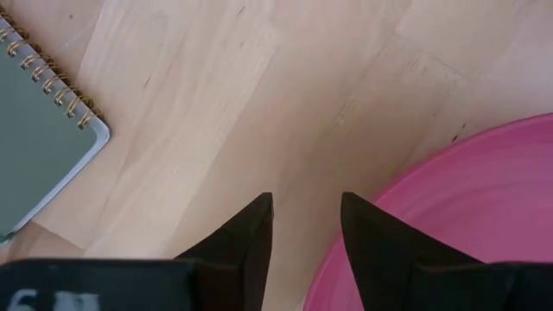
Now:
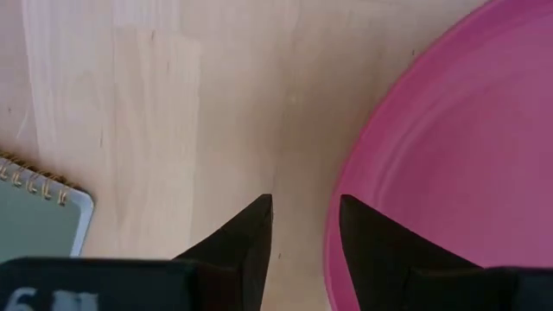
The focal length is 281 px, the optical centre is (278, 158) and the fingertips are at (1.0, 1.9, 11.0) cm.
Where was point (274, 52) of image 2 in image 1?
[342, 71]
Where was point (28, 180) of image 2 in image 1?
[58, 91]
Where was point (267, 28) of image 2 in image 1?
[347, 49]
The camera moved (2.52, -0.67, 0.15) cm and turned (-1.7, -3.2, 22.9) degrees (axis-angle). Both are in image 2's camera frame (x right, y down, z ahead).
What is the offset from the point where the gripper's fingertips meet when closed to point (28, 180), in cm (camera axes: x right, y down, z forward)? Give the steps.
Same point in image 1: (58, 91)
Lens distortion: small
With the camera's turn undone = (58, 91) rotated by (1.7, 3.2, -22.9) degrees = (72, 170)
Shift in x = 72 - 28 = 44 px
Pixels from centre = 72 - 278 = -206 px
Depth = (focal length · move right - pixels from centre · move ahead) / shift = (281 · 2.52 - (-206) · 0.15) / 44 = (708.12 - (-30.9)) / 44 = 739.02 / 44 = 16.8 cm
Right of the camera ≈ -15.2 cm
Down from the camera ≈ 1.3 cm
From the fingertips = (right, down, depth) - fingertips = (-15.2, 1.3, 16.8) - (1.0, 1.9, 11.0) = (-16.2, -0.6, 5.8) cm
Would closing now pinch that exact spot? no
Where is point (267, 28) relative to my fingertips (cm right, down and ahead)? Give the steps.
Same point in image 1: (347, 49)
Lens distortion: small
With the camera's turn undone = (347, 49) rotated by (1.7, 3.2, -22.9) degrees = (313, 16)
Shift in x = 313 - 267 = 46 px
Pixels from centre = 313 - 278 = 35 px
Depth = (focal length · move right - pixels from centre · move ahead) / shift = (281 · 2.52 - 35 · 0.15) / 46 = (708.12 - 5.25) / 46 = 702.87 / 46 = 15.3 cm
Right of the camera = (x - centre x) · depth / focal length = (267 - 278) · 15.3 / 281 = -0.6 cm
Down from the camera = (y - centre y) · depth / focal length = (28 - 158) · 15.3 / 281 = -7.1 cm
From the fingertips = (right, down, depth) - fingertips = (-0.6, -7.1, 15.3) - (1.0, 1.9, 11.0) = (-1.6, -9.0, 4.3) cm
Would closing now pinch that exact spot? no
